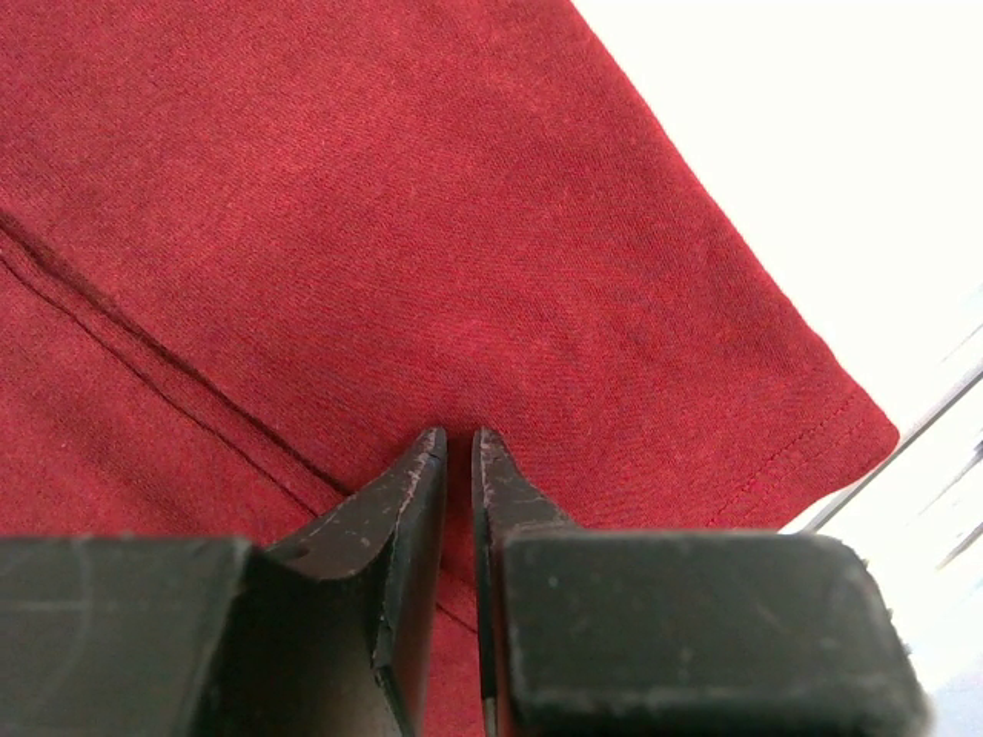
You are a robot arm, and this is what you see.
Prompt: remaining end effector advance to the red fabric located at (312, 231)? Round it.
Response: 2 centimeters

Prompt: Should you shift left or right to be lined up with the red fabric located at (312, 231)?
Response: left

